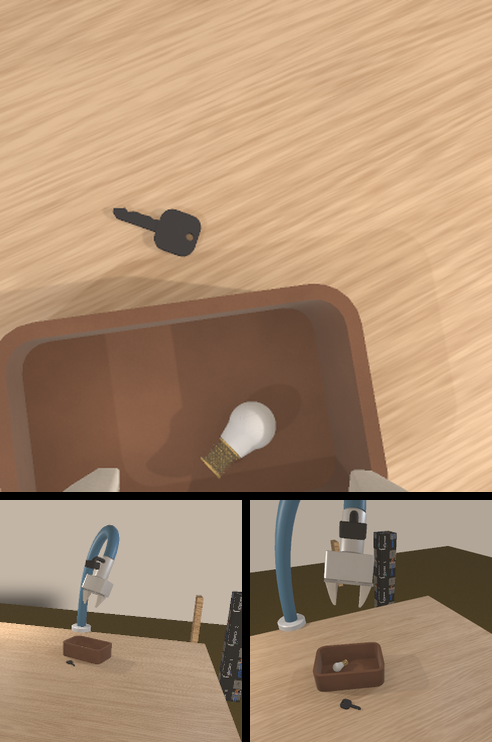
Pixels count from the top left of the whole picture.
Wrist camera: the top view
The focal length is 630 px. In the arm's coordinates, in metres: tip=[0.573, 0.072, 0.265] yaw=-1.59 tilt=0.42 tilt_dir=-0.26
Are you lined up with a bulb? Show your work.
Bulb: pixel (241, 435)
Spot straight below the gripper: (165, 408)
Offset right in the picture: about 0.034 m
Offset up in the picture: about -0.010 m
Picture right, in the arm's axes = (cos(yaw), sin(yaw)) = (cos(-1.59), sin(-1.59)) = (-0.019, -1.000)
Picture up, in the arm's axes = (-sin(yaw), cos(yaw)) = (1.000, -0.019)
Move = offset right * picture right + offset up * picture up = 0.034 * (-0.019, -1.000) + (-0.010) * (1.000, -0.019) = (-0.011, -0.034) m
New position = tip + move = (0.573, 0.072) + (-0.011, -0.034) = (0.562, 0.038) m
Length of the move = sqrt((-0.011)^2 + (-0.034)^2) = 0.036 m
Lined up (within 0.02 m)? 0.036 >= 0.02, so no
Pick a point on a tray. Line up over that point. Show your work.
Tray: pixel (188, 405)
Spot straight below the gripper: (165, 408)
Offset right in the picture: about 0.012 m
Offset up in the picture: about 0.001 m
Picture right, in the arm's axes = (cos(yaw), sin(yaw)) = (cos(-1.59), sin(-1.59)) = (-0.019, -1.000)
Picture up, in the arm's axes = (-sin(yaw), cos(yaw)) = (1.000, -0.019)
Move = offset right * picture right + offset up * picture up = 0.012 * (-0.019, -1.000) + 0.001 * (1.000, -0.019) = (0.001, -0.012) m
New position = tip + move = (0.573, 0.072) + (0.001, -0.012) = (0.574, 0.060) m
Length of the move = sqrt(0.001^2 + (-0.012)^2) = 0.012 m
Lined up before moving (within 0.02 m)? 0.012 < 0.02, so yes
